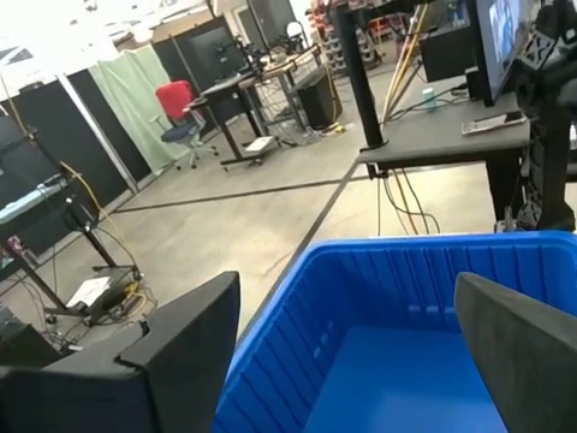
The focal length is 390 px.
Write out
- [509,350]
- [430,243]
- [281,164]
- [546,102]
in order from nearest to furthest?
1. [509,350]
2. [546,102]
3. [430,243]
4. [281,164]

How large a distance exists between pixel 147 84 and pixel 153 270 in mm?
3072

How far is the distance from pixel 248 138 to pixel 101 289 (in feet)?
8.831

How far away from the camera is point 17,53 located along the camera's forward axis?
14.919 ft

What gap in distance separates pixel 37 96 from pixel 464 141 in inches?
195.97

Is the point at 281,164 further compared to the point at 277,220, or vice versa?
the point at 281,164

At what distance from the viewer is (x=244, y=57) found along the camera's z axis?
421.2 cm

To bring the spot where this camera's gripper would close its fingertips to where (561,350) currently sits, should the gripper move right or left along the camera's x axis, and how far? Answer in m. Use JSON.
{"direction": "right", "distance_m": 0.030}

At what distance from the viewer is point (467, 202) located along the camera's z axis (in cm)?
233.6

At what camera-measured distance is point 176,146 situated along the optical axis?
5.661m

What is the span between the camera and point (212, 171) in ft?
15.982

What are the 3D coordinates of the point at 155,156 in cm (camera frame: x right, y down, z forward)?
(-183.2, -82.4, 552.7)

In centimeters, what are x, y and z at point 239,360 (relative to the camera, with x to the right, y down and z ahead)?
(-6.7, 19.9, 54.3)

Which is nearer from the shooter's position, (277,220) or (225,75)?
(277,220)

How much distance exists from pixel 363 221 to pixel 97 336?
1.988 m

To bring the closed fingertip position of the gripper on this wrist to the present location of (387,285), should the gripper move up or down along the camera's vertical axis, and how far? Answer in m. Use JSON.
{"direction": "down", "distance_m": 0.101}

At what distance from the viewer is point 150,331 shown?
7.1 cm

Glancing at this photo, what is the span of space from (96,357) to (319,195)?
3.184 meters

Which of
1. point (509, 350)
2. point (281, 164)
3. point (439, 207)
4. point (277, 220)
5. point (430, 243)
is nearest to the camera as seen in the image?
point (509, 350)

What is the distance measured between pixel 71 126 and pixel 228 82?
2059 mm

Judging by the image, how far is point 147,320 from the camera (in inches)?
2.97

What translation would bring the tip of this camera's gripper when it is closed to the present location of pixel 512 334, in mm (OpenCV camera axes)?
(29, 5, -31)

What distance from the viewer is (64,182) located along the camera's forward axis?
2804 mm

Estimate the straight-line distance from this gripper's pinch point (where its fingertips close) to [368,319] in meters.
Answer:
0.668

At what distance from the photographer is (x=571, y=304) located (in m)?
0.485

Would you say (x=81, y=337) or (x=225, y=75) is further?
(x=225, y=75)

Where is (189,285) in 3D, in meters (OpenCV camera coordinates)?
(-0.717, 0.504, 2.883)
